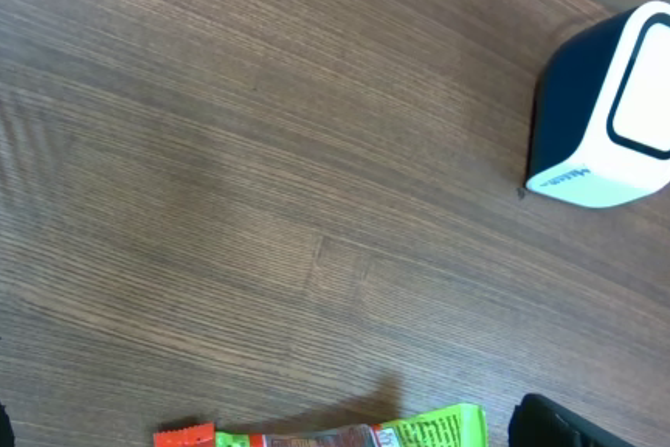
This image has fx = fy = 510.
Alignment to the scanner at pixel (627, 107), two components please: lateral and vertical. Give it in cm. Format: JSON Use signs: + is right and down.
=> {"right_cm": 24.1, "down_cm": -0.8}
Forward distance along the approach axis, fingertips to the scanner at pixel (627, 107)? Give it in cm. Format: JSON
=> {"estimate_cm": 26.7}
